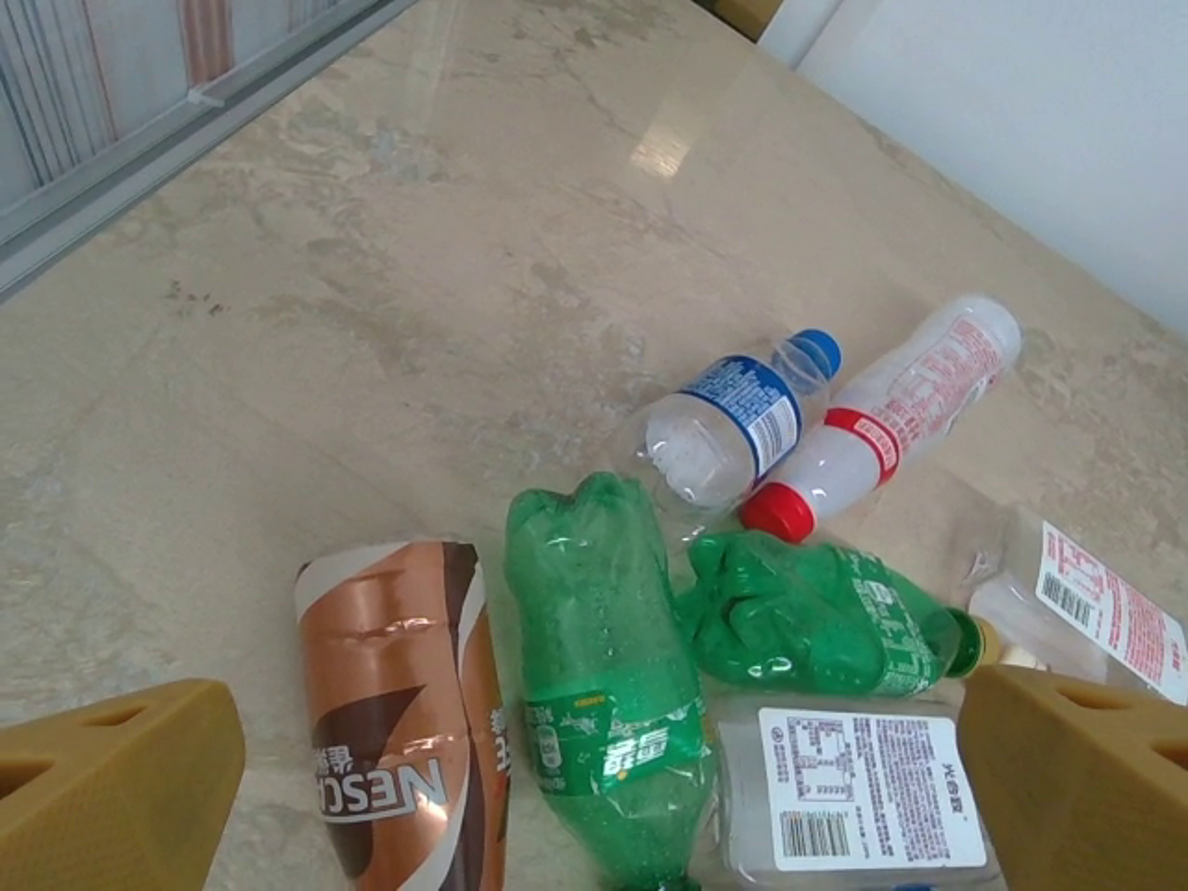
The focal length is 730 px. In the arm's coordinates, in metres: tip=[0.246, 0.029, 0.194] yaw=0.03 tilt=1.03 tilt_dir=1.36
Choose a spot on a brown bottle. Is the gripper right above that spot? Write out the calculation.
Brown bottle: pixel (401, 685)
Going straight down, the gripper lands at: (414, 785)
Offset right in the image ≈ -0.008 m
Offset up in the image ≈ 0.025 m
Image right, in the arm's axes = (cos(yaw), sin(yaw)) = (cos(0.03), sin(0.03)) = (1.000, 0.030)
Image up, in the arm's axes = (-sin(yaw), cos(yaw)) = (-0.030, 1.000)
Move = offset right × image right + offset up × image up = -0.008 × (1.000, 0.030) + 0.025 × (-0.030, 1.000) = (-0.009, 0.025) m
New position = tip + move = (0.246, 0.029) + (-0.009, 0.025) = (0.237, 0.054) m
Distance to move = √((-0.009)² + 0.025²) = 0.027 m
Lined up (within 0.02 m)? 0.027 ≥ 0.02, so no
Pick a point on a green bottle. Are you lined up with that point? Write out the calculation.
Green bottle: pixel (613, 687)
Going straight down, the gripper lands at: (414, 785)
Offset right in the image ≈ 0.058 m
Offset up in the image ≈ 0.030 m
Image right, in the arm's axes = (cos(yaw), sin(yaw)) = (cos(0.03), sin(0.03)) = (1.000, 0.030)
Image up, in the arm's axes = (-sin(yaw), cos(yaw)) = (-0.030, 1.000)
Move = offset right × image right + offset up × image up = 0.058 × (1.000, 0.030) + 0.030 × (-0.030, 1.000) = (0.057, 0.032) m
New position = tip + move = (0.246, 0.029) + (0.057, 0.032) = (0.303, 0.061) m
Distance to move = √(0.057² + 0.032²) = 0.065 m
Lined up (within 0.02 m)? 0.065 ≥ 0.02, so no
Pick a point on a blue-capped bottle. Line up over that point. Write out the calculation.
Blue-capped bottle: pixel (698, 446)
Going straight down, the gripper lands at: (414, 785)
Offset right in the image ≈ 0.096 m
Offset up in the image ≈ 0.127 m
Image right, in the arm's axes = (cos(yaw), sin(yaw)) = (cos(0.03), sin(0.03)) = (1.000, 0.030)
Image up, in the arm's axes = (-sin(yaw), cos(yaw)) = (-0.030, 1.000)
Move = offset right × image right + offset up × image up = 0.096 × (1.000, 0.030) + 0.127 × (-0.030, 1.000) = (0.092, 0.130) m
New position = tip + move = (0.246, 0.029) + (0.092, 0.130) = (0.338, 0.159) m
Distance to move = √(0.092² + 0.130²) = 0.159 m
Lined up to begin with (within 0.02 m)? 0.159 ≥ 0.02, so no
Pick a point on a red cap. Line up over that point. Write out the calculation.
Red cap: pixel (776, 511)
Going straight down, the gripper lands at: (414, 785)
Offset right in the image ≈ 0.152 m
Offset up in the image ≈ 0.121 m
Image right, in the arm's axes = (cos(yaw), sin(yaw)) = (cos(0.03), sin(0.03)) = (1.000, 0.030)
Image up, in the arm's axes = (-sin(yaw), cos(yaw)) = (-0.030, 1.000)
Move = offset right × image right + offset up × image up = 0.152 × (1.000, 0.030) + 0.121 × (-0.030, 1.000) = (0.148, 0.126) m
New position = tip + move = (0.246, 0.029) + (0.148, 0.126) = (0.394, 0.155) m
Distance to move = √(0.148² + 0.126²) = 0.194 m
Lined up to begin with (within 0.02 m)? 0.194 ≥ 0.02, so no
